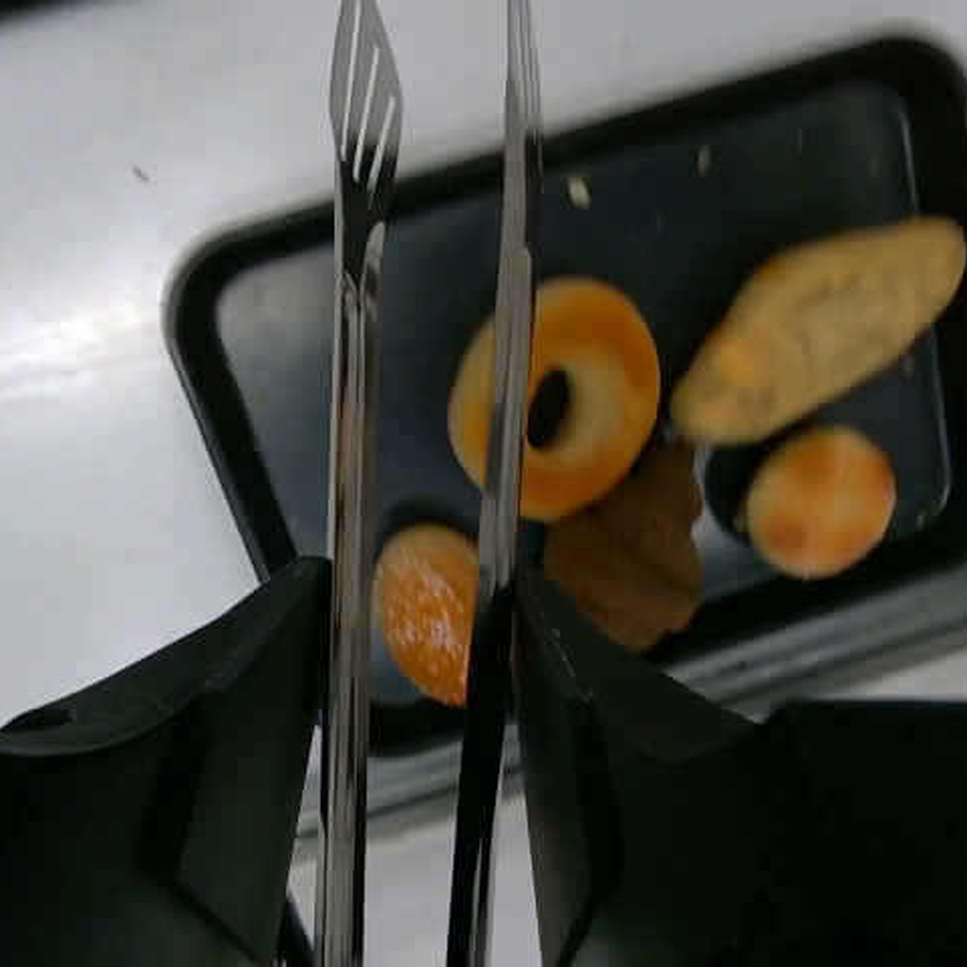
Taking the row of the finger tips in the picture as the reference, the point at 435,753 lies below it.
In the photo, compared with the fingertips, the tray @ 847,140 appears higher.
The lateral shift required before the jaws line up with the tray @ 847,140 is 6.9 inches right.
